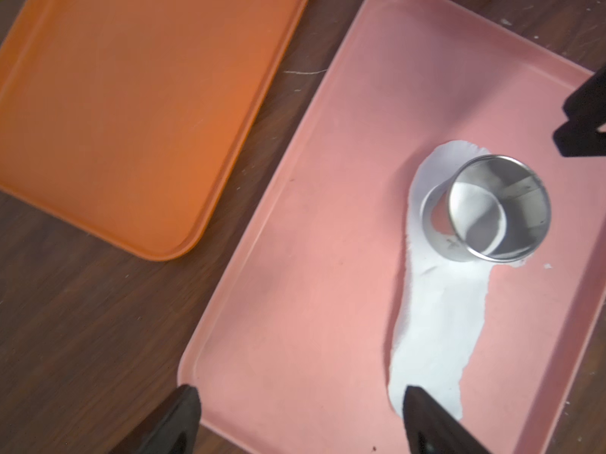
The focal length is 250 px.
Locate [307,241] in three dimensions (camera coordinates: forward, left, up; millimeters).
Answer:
(214, -4, -12)

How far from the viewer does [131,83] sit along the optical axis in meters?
0.228

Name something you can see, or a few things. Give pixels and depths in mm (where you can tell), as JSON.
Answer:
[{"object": "dough sheet", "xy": [441, 333], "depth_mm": 203}, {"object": "ring cutter", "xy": [441, 235]}]

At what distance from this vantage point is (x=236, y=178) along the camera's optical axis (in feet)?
0.719

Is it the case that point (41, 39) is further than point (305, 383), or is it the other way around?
point (41, 39)

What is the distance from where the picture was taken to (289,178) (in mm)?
220

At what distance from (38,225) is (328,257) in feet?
0.814

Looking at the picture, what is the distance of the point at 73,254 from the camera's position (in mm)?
208

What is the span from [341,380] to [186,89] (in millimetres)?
269

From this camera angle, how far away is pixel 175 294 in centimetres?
20.7

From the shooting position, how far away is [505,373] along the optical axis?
0.678 feet

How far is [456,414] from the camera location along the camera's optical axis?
0.653ft

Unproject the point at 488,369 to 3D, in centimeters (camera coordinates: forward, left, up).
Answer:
(20.7, -14.9, -10.7)

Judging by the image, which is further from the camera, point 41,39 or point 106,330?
point 41,39

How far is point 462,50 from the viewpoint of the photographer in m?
0.240

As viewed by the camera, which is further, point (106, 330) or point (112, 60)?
point (112, 60)

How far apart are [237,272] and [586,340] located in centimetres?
28.6

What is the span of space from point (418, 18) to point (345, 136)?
0.420ft
